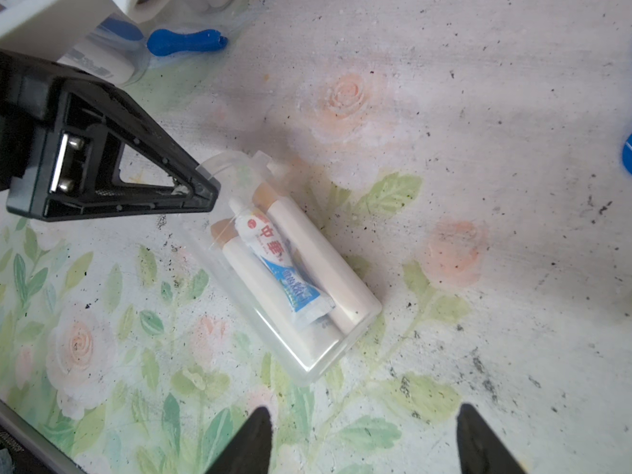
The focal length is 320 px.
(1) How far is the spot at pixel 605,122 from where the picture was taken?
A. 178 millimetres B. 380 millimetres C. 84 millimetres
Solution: A. 178 millimetres
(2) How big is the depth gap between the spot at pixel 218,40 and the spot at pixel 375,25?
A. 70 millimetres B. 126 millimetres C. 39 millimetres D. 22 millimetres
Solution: A. 70 millimetres
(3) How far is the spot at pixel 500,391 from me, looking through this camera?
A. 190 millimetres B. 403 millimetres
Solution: A. 190 millimetres
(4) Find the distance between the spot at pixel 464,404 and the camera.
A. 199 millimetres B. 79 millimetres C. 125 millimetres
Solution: A. 199 millimetres
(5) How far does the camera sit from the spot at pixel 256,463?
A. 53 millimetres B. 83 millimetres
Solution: B. 83 millimetres
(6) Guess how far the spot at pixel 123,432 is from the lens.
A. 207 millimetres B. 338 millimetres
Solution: B. 338 millimetres
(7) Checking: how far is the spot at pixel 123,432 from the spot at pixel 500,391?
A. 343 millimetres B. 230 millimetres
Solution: A. 343 millimetres
